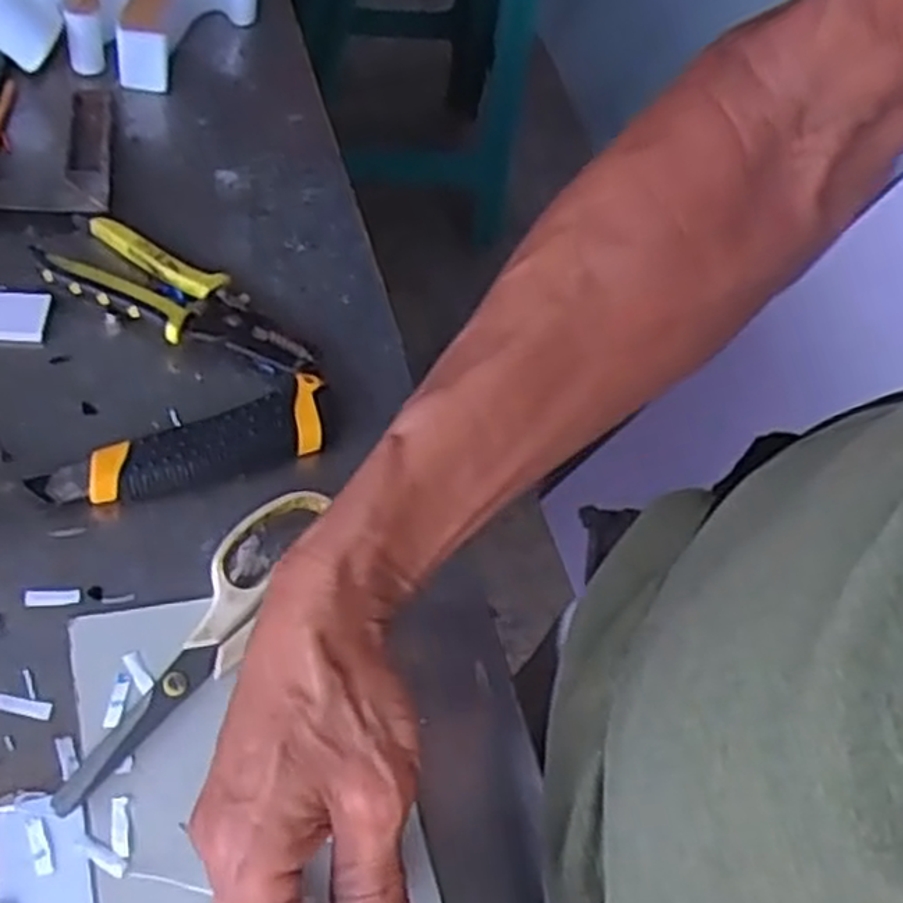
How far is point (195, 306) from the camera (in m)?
0.57
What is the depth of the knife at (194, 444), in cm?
52.2
